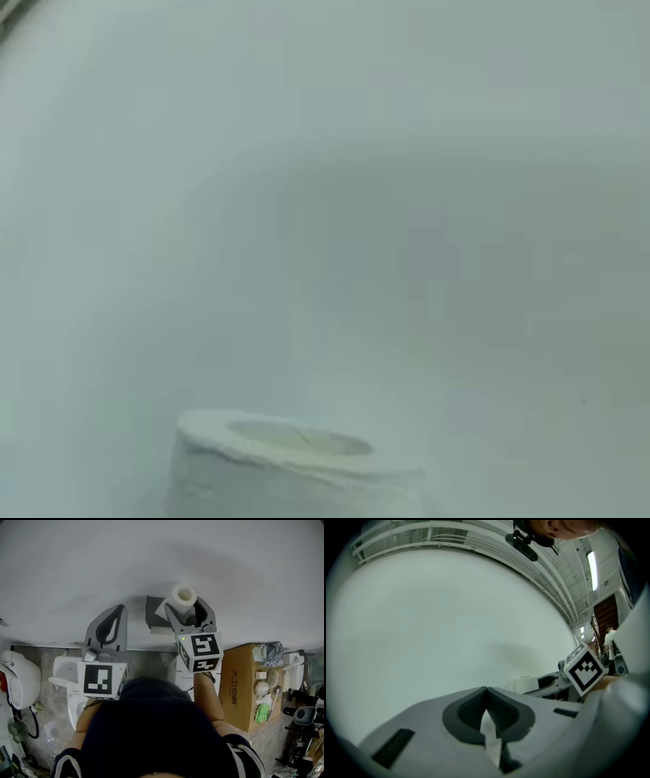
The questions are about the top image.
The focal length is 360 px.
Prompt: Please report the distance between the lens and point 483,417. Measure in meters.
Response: It's about 0.109 metres away.

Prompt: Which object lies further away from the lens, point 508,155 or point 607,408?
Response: Point 508,155 lies farther out.

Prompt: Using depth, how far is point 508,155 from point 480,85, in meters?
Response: About 0.039 metres.

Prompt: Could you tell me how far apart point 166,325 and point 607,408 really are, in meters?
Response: I get 0.194 metres.

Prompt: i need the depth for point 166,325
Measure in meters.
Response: I'd estimate 0.180 metres.

